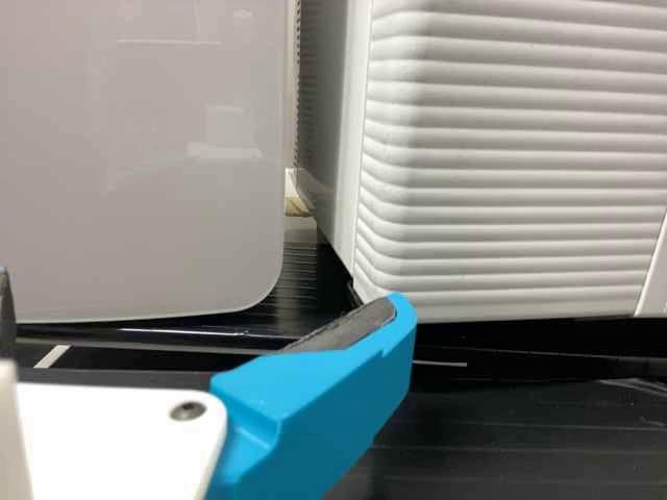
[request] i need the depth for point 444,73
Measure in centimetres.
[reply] Roughly 15.1 cm.
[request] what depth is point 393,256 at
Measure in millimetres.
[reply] That's 175 mm.
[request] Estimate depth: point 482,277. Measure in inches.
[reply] Somewhere near 7.1 in.
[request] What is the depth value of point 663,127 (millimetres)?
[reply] Close to 162 mm.
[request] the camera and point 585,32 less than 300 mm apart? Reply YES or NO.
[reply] YES.
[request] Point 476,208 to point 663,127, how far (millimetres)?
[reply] The distance is about 69 mm.
